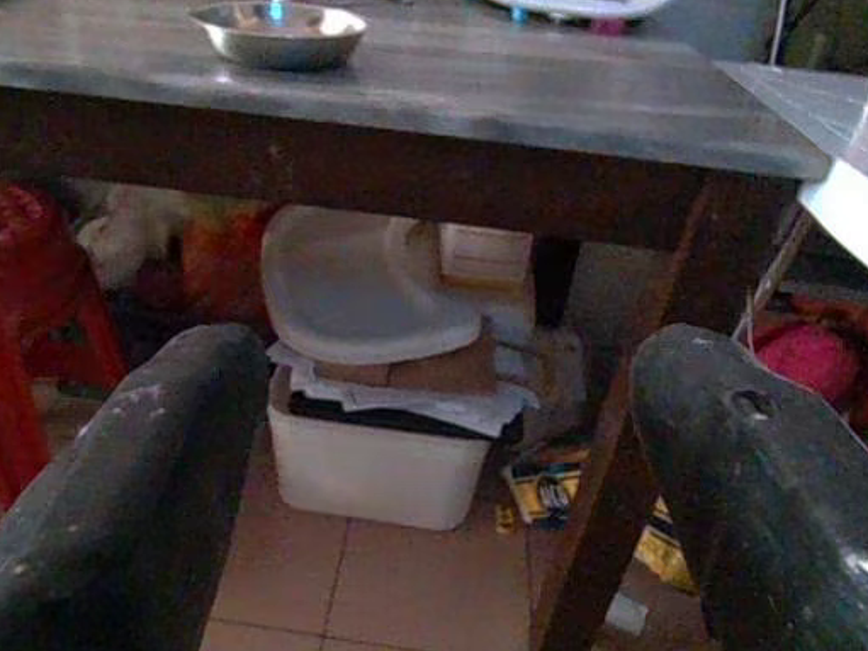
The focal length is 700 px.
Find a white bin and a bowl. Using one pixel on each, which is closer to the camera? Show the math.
White bin: at (403, 478), depth ≈ 96.1 cm
Bowl: at (293, 46), depth ≈ 48.7 cm
Compare the depths: 48.7 < 96.1
Closer to the camera: bowl
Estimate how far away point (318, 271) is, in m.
1.057
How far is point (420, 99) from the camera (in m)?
0.489
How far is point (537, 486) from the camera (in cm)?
97.8
